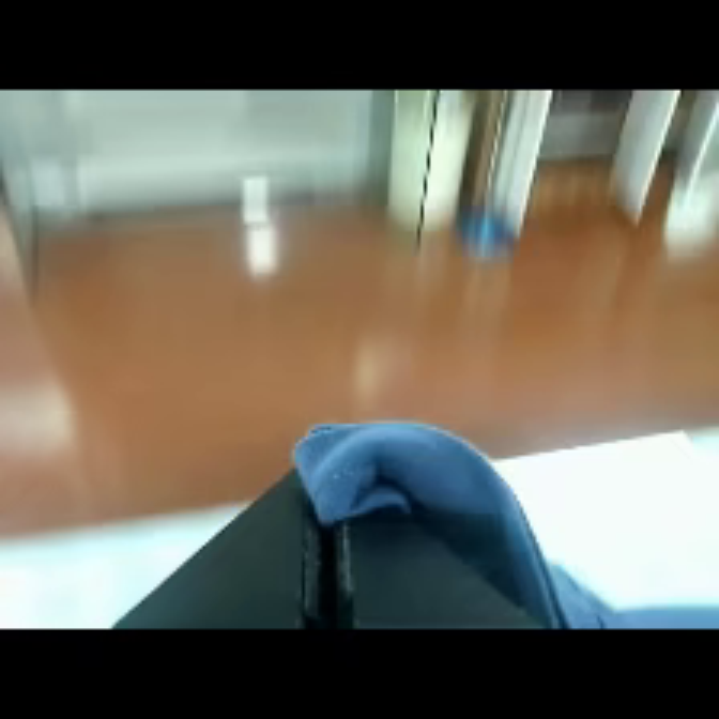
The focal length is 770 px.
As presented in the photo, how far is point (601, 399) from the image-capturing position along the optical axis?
1.150m

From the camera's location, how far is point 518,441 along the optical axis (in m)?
1.059

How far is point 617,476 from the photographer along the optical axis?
0.922 m

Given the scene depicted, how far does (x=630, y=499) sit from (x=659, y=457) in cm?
9.2

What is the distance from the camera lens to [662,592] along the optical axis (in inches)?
31.47

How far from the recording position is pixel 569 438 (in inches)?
42.12

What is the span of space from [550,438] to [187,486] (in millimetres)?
496

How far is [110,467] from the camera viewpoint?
3.165ft

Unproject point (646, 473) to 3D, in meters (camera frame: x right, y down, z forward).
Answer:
(0.375, 0.122, 0.928)

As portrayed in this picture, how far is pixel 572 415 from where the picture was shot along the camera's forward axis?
1.116 meters

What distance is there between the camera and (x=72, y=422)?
1030 mm

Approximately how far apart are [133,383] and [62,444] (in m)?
0.152

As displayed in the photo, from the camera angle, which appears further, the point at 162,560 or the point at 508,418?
the point at 508,418

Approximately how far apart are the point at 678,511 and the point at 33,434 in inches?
31.47

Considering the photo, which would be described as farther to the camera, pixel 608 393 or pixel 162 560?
pixel 608 393

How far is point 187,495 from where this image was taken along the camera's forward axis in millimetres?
935

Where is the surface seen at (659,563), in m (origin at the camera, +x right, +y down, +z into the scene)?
(0.348, 0.205, 0.826)

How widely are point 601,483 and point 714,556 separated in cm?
14.0

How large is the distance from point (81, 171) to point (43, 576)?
98.0 centimetres

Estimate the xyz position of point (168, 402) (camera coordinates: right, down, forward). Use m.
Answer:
(-0.233, 0.043, 1.080)

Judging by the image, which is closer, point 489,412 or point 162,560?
point 162,560
